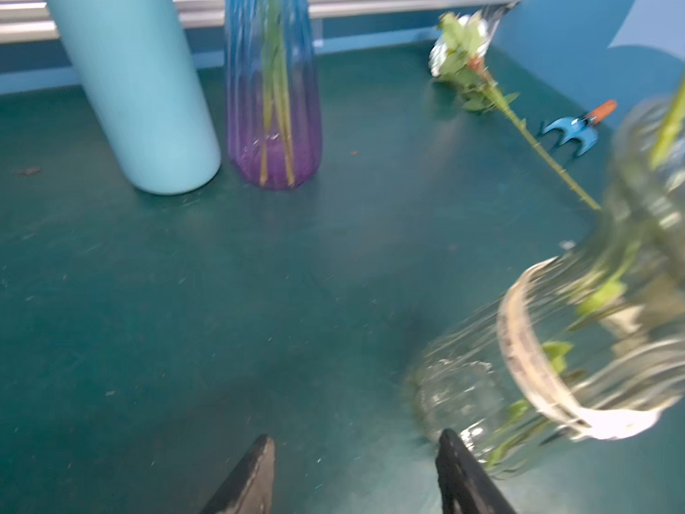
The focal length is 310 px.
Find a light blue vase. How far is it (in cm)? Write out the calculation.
Location: (132, 89)
Edge pixels: (84, 90), (188, 44)
Size in pixels = √((188 − 84)² + (90 − 44)²) = 114 px
True size ≈ 8.6 cm
Distance from the camera = focal length × true size ÷ size in pixels = 310 × 8.6 ÷ 114 = 23.4 cm
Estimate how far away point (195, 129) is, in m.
0.283
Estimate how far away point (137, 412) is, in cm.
21.1
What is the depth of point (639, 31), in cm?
48.7
